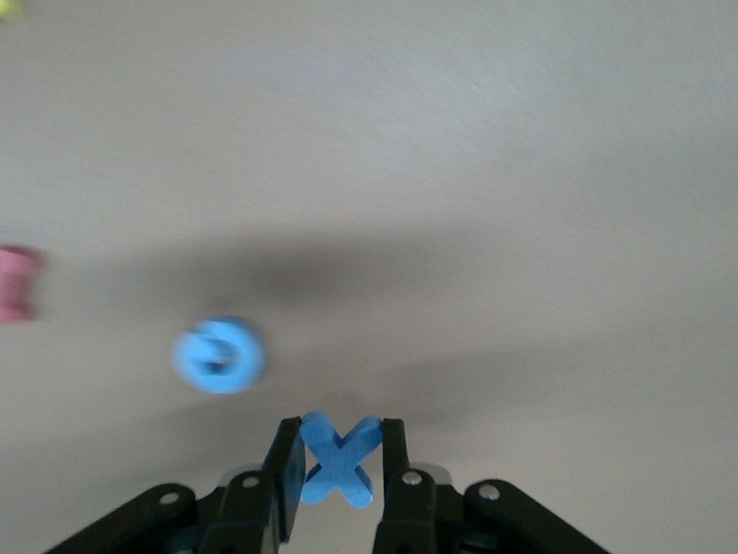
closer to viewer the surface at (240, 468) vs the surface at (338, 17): surface at (338, 17)
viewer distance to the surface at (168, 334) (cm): 18.2
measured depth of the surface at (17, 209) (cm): 17.1
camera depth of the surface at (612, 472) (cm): 20.0
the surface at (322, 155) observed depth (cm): 16.9
